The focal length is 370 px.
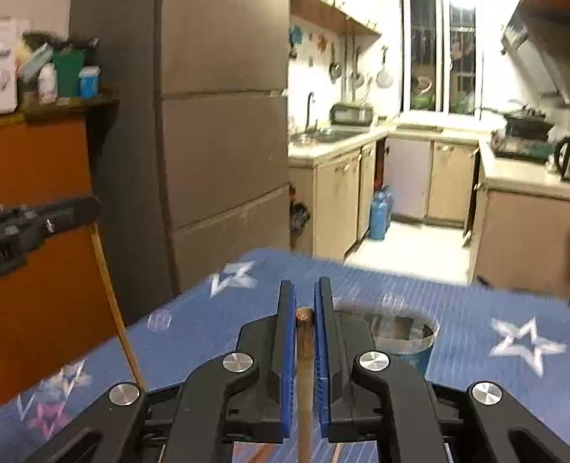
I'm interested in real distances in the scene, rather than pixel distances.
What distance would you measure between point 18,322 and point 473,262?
1.868 meters

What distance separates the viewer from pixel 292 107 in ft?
8.308

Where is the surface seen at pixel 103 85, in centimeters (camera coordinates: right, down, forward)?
(-53.2, -40.7, 91.6)

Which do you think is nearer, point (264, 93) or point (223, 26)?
point (223, 26)

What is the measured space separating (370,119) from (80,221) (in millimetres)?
3106

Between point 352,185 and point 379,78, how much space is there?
1.497 metres

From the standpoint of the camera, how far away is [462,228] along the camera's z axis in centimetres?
288.2

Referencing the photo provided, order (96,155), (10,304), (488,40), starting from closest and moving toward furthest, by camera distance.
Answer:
(10,304) → (96,155) → (488,40)

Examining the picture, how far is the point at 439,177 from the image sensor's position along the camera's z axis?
2778mm

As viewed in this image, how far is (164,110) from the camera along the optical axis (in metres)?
0.830

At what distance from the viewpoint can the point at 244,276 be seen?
2.673 ft

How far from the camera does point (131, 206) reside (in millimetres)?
1022

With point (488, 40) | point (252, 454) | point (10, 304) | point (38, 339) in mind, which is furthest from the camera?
point (488, 40)

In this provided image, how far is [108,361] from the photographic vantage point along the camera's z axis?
0.527 metres

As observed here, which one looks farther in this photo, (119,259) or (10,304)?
(119,259)

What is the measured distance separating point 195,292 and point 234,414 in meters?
0.705

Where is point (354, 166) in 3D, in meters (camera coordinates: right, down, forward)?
(0.440, -0.407, 2.280)

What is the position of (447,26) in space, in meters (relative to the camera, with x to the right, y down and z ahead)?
(1.511, -1.874, 2.804)

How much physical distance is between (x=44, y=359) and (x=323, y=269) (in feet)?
2.798

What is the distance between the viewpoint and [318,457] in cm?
37.8

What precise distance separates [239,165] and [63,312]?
70.0 centimetres

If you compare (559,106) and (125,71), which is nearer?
(125,71)

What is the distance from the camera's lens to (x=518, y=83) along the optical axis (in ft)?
8.236
